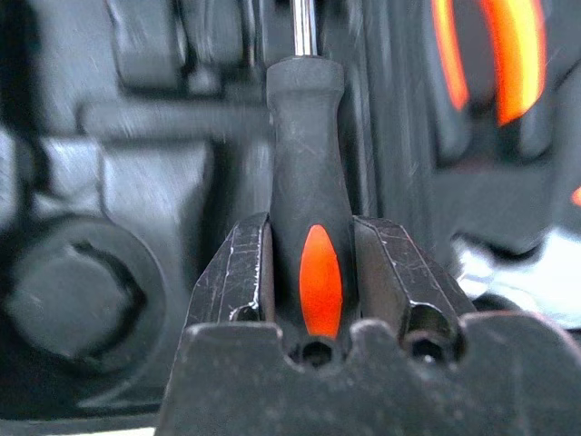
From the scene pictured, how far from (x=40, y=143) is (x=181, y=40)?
52 mm

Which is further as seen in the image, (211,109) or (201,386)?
(211,109)

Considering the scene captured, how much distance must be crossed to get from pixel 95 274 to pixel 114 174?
0.03 metres

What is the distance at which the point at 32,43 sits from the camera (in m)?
0.11

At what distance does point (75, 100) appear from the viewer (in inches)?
4.24

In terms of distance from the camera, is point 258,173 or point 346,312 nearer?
point 346,312

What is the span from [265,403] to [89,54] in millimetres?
114

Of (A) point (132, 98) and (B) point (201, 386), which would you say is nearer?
(B) point (201, 386)

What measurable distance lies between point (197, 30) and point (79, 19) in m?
0.04

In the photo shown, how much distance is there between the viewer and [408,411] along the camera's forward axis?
0.05 metres

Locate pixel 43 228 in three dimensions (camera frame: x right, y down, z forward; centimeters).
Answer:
(-6.8, 0.3, 10.0)

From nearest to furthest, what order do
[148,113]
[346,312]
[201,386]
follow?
[201,386] → [346,312] → [148,113]

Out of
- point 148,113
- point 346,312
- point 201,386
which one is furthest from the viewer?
point 148,113

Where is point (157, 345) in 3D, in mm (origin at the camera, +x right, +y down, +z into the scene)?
(-36, 36, 99)

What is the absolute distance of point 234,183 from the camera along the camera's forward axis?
0.360 feet

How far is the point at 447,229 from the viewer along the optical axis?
0.403ft

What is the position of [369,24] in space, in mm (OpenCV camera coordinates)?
(29, -66, 122)

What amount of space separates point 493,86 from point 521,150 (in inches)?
1.01

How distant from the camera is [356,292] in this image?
0.305 feet

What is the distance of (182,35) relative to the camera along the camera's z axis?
11.3 cm

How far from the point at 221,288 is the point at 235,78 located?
0.08 m

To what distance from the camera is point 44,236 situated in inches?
3.92

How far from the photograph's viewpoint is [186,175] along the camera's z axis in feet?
0.35
